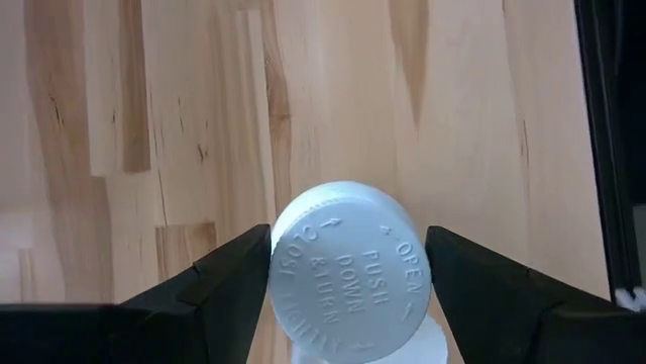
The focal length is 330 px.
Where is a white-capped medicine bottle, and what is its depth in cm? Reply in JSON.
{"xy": [347, 273], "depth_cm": 9.5}
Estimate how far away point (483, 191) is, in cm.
23.6
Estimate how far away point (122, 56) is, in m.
0.244
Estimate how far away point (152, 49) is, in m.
0.244
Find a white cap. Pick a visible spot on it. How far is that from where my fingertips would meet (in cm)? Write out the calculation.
Where the fingertips would meet: at (355, 242), depth ≈ 11.0 cm
White cap: at (302, 243), depth ≈ 9.4 cm
Forward = object depth - fingertip depth = 9.4 - 11.0 = -1.6 cm
Right of the fingertips ≈ -1.7 cm
Down from the fingertips ≈ -0.2 cm
Straight-line distance = √(forward² + right² + down²) = √((-1.6)² + (-1.7)² + (-0.2)²) = 2.3 cm
